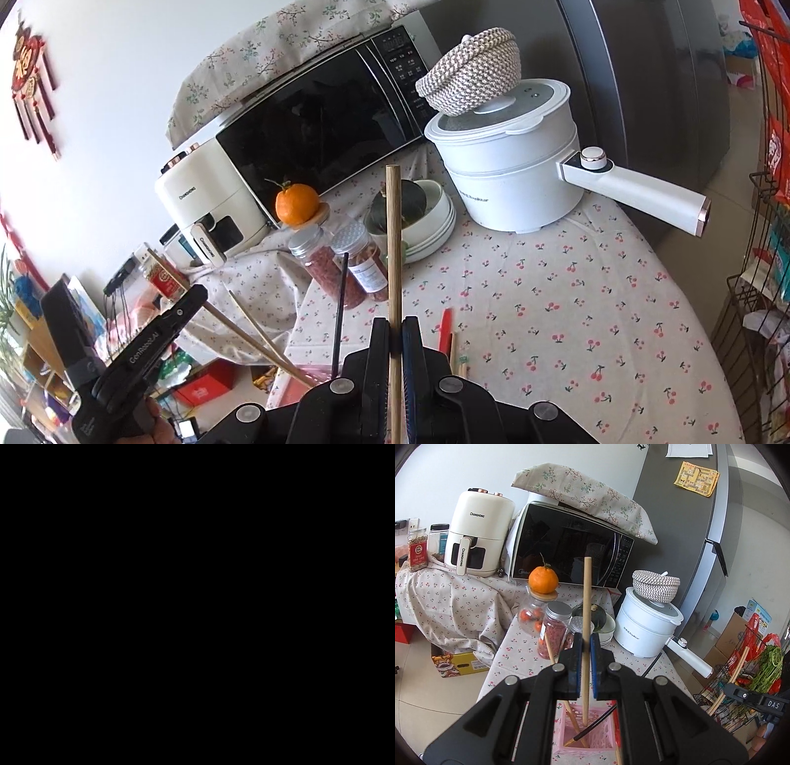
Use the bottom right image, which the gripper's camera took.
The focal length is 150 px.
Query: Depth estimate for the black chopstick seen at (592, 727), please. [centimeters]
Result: About 16.8 centimeters.
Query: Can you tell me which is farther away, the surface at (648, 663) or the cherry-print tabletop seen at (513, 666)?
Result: The surface at (648, 663).
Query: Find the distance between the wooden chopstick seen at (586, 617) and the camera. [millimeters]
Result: About 132 millimeters.
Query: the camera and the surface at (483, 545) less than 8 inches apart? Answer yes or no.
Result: No.
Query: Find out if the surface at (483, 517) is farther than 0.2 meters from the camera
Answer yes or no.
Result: Yes.
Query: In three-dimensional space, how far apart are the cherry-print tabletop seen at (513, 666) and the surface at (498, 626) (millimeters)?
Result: About 228 millimeters.
